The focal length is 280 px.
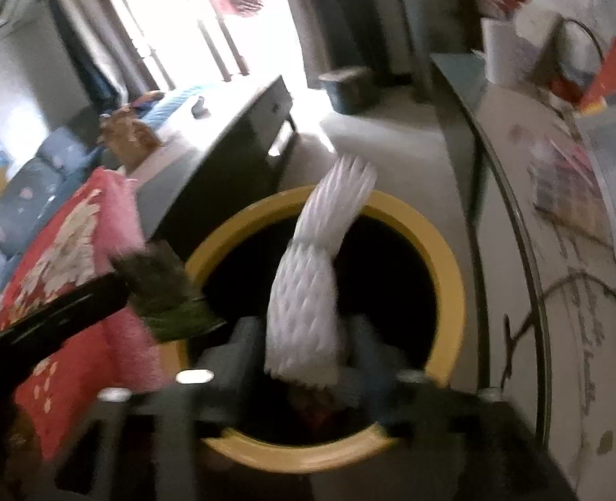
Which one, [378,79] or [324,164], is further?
[378,79]

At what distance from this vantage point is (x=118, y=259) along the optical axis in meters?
0.12

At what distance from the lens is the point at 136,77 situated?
6.324 ft

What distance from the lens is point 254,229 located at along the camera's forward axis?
305 mm

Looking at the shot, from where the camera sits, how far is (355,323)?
103 mm

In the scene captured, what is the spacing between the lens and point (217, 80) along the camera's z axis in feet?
6.69

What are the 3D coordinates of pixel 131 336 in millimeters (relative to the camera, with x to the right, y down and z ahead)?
(-148, 71, 189)

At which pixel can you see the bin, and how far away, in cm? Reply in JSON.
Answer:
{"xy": [449, 279], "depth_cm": 18.5}

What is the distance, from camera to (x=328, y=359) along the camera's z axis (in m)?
0.09

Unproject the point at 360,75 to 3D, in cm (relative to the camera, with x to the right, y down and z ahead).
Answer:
(31.2, -102.2, 136.2)

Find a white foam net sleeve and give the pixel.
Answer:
(314,279)

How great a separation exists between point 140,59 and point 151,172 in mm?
2203

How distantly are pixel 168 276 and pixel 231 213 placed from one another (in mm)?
757

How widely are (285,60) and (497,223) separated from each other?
100.24 inches

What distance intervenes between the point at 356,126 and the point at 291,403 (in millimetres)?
1433

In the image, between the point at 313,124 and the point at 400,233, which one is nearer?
the point at 400,233

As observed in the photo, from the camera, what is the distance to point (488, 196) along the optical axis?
1.460 feet

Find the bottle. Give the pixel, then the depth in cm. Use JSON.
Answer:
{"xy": [167, 297], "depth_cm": 13.9}

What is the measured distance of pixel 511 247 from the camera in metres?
0.33

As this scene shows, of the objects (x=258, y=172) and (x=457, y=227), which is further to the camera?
(x=258, y=172)
